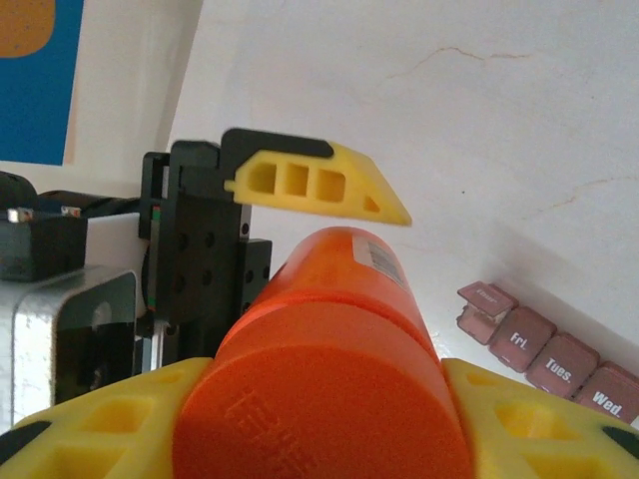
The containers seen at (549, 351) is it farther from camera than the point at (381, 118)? no
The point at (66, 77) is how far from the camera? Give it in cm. Looks like 56.8 cm.
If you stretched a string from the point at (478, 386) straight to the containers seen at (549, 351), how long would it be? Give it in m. They're about 0.221 m apart.
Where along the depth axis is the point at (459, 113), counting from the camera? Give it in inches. Approximately 12.3 in.
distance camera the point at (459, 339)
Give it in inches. Roughly 12.6 in from the viewpoint.
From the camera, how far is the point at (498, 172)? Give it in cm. Depth: 29.4 cm.
